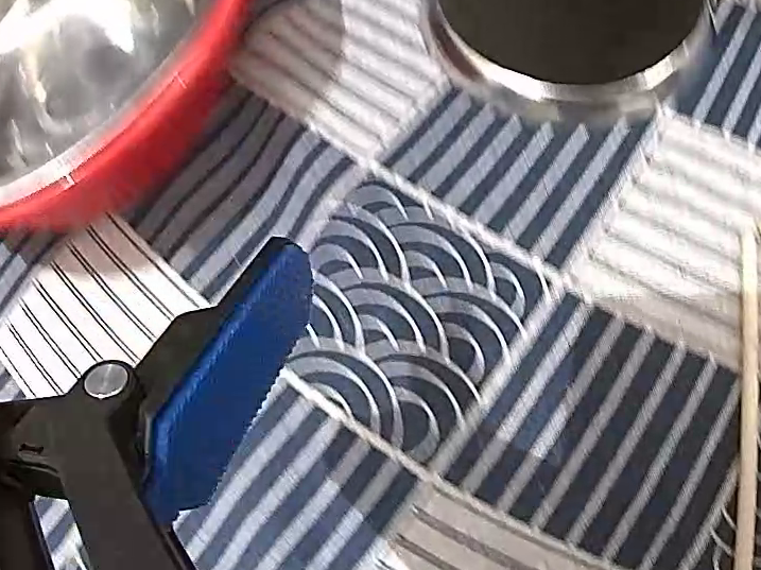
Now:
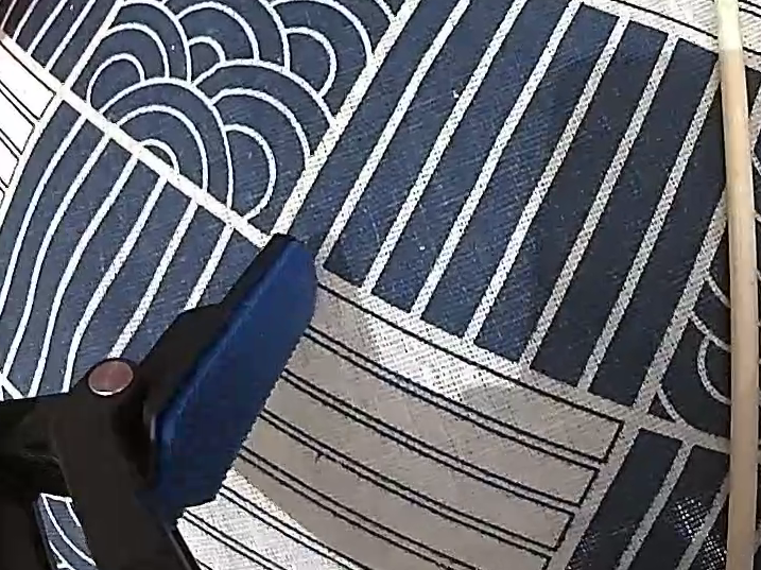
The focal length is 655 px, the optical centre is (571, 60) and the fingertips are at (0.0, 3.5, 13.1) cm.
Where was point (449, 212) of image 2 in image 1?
[560, 465]
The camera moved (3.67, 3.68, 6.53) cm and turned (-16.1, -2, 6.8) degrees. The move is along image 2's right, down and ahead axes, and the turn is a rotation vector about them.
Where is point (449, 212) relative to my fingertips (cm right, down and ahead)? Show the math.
Match in image 1: (560, 465)
Lens distortion: significant, but it mostly cancels in the depth
With the camera's turn undone = (560, 465) rotated by (16.1, 2, -6.8) degrees = (615, 241)
Shift in x = 615 - 449 = 166 px
Pixels from centre = 615 - 571 = 44 px
Depth = (focal length * move right - pixels from centre * move ahead) / shift = (655 * 3.67 - 44 * 6.53) / 166 = (2403.85 - 287.32) / 166 = 2116.53 / 166 = 12.8 cm
Right of the camera = (x - centre x) * depth / focal length = (449 - 571) * 12.8 / 655 = -2.4 cm
Down from the camera = (y - centre y) * depth / focal length = (212 - 60) * 12.8 / 655 = 3.0 cm
Offset = (right, down, depth) - fingertips = (-2.4, 3.0, 12.8) - (0.0, 3.5, 13.1) = (-2.4, -0.5, -0.3) cm
Would closing now pinch that exact spot? maybe
